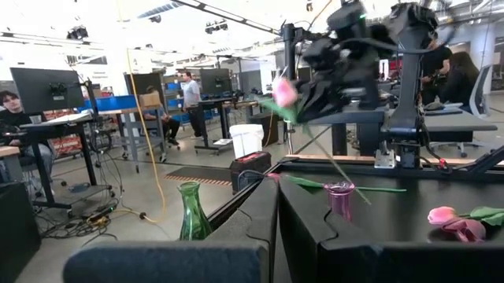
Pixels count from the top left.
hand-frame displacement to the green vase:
left 0.10 meters, down 0.21 meters, forward 0.23 meters
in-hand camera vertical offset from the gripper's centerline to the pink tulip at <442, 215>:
down 0.20 meters
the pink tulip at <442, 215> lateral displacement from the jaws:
right 0.30 meters
